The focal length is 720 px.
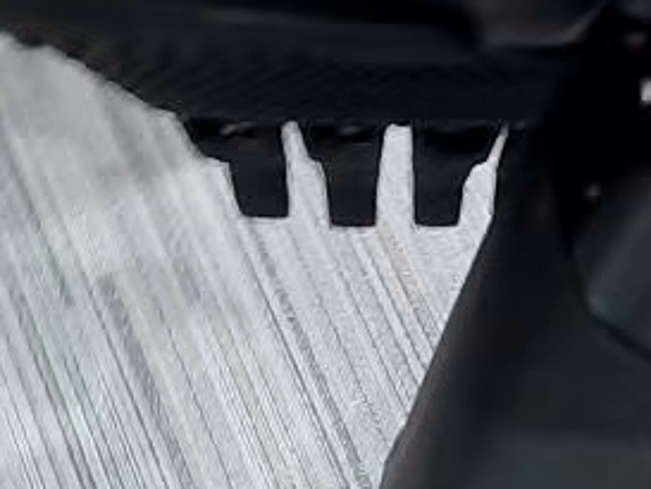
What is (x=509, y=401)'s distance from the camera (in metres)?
0.06

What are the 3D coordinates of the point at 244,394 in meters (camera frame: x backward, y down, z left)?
(-0.632, 0.132, 0.069)

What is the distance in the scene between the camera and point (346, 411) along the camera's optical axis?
0.63 m

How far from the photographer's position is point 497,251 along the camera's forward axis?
6.5 centimetres

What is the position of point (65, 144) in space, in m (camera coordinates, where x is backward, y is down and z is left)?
(-0.709, -0.089, 0.234)

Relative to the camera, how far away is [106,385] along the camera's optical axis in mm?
636

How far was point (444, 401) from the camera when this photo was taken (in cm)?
7.1

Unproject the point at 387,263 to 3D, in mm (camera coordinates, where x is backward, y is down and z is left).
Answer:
(-673, 18, -60)

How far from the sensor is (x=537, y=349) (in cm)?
5.8

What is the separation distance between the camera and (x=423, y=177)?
12.1 cm

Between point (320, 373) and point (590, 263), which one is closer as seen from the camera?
point (590, 263)

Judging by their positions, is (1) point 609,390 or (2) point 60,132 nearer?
(1) point 609,390

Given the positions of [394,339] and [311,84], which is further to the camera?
[394,339]

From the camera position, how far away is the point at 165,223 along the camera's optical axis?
2.246 feet

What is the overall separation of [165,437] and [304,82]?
0.59 m

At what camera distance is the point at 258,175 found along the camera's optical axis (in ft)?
0.45

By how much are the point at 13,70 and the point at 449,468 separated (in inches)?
29.52

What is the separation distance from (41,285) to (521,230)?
66.0 cm

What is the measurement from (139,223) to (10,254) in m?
0.11

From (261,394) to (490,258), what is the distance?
1.919 feet

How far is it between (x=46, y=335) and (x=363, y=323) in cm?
27.4
